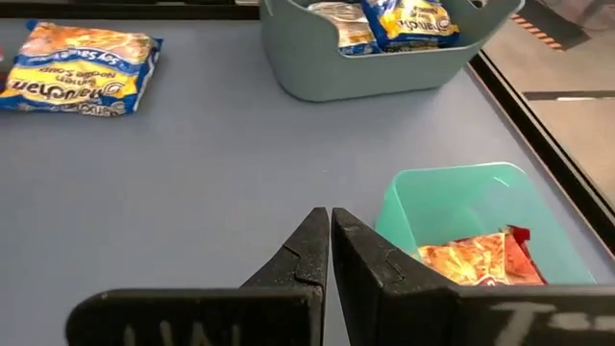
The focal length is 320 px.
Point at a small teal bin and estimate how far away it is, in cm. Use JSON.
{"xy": [452, 192], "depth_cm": 27.9}
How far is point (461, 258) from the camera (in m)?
0.236
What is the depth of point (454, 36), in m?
0.390
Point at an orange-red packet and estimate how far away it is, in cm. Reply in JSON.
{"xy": [477, 259], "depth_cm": 23.7}
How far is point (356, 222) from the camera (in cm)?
9.2
